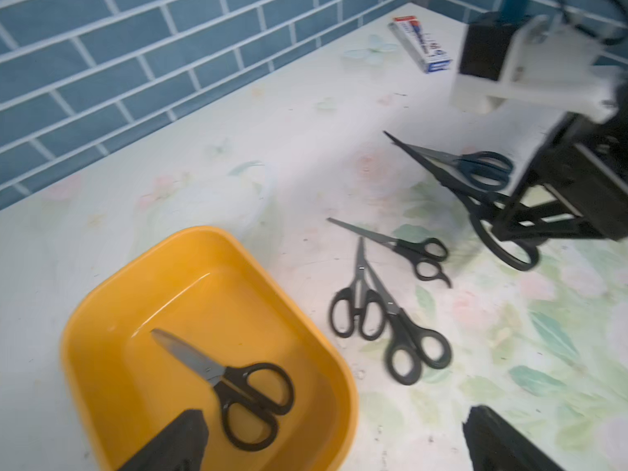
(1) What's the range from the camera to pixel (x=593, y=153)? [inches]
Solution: Maybe 5.2 inches.
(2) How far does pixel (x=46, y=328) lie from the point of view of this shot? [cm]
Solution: That's 31.8 centimetres.
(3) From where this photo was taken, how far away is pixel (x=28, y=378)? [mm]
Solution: I'd say 290 millimetres.
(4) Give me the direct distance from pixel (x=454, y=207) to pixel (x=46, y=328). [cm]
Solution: They're about 48.8 centimetres apart.
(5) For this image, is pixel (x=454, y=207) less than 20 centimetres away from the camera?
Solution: no
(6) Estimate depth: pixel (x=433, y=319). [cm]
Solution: Pixel (x=433, y=319) sits about 27.2 centimetres away.
